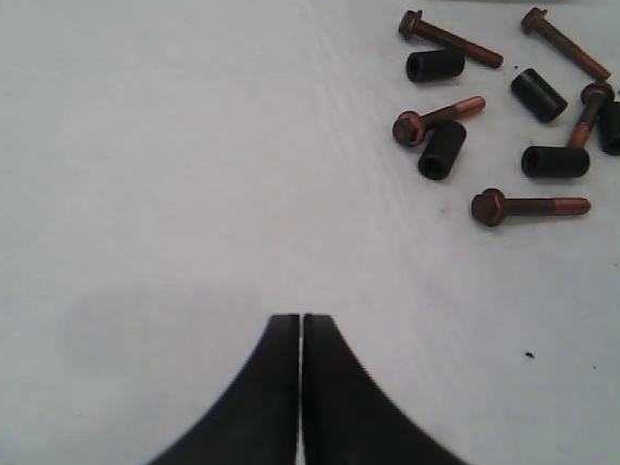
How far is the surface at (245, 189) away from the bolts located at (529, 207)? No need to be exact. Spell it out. one hundred fifty-nine millimetres
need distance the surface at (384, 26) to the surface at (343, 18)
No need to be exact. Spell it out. thirty-one millimetres
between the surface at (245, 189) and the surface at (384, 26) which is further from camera the surface at (384, 26)
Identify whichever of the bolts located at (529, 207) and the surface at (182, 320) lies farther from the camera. the bolts located at (529, 207)
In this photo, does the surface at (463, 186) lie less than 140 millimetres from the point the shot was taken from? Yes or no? no
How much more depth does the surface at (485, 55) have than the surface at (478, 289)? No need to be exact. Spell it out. one hundred two millimetres
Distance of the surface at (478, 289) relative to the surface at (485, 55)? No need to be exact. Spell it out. one hundred eighty-seven millimetres
